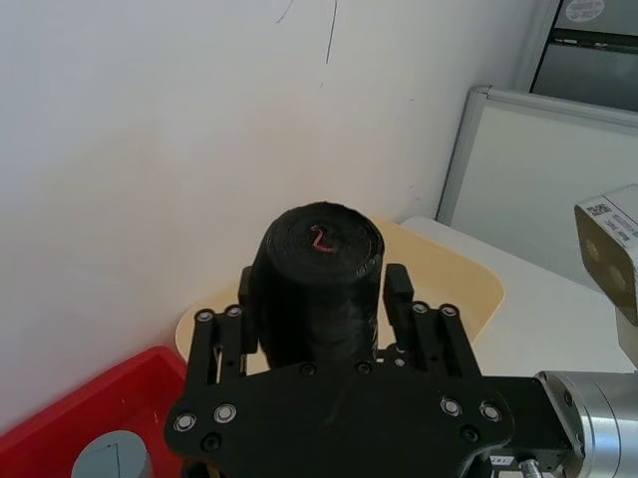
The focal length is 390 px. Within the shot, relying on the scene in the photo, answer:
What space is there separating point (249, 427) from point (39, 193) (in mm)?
271

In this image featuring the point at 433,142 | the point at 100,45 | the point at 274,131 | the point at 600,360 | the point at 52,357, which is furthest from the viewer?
the point at 433,142

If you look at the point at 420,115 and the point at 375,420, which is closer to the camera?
the point at 375,420

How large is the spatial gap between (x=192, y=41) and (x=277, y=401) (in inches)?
12.55

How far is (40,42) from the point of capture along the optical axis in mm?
247

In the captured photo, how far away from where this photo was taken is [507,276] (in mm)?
715

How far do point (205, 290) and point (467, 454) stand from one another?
1.300 ft

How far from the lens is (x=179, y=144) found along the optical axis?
0.35 meters

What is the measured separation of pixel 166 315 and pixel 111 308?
68 millimetres

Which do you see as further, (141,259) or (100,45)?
(141,259)

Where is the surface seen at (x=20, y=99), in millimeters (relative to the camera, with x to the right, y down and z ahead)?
(-193, -92, 251)

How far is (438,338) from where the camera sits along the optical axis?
0.15 m

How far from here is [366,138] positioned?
0.59 metres

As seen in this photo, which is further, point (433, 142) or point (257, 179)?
point (433, 142)

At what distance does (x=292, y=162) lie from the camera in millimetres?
488

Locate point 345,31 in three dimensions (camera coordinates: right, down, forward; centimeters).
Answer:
(3.3, -25.1, 46.6)

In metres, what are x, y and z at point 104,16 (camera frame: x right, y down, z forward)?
(-0.148, -0.155, 0.269)

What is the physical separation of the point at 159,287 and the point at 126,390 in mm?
107

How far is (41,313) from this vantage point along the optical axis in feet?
1.03

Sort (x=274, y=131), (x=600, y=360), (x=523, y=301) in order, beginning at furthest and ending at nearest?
(x=523, y=301), (x=600, y=360), (x=274, y=131)

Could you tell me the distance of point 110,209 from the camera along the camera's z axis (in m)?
0.33

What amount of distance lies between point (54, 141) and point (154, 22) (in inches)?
4.58

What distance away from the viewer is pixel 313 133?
1.630 feet
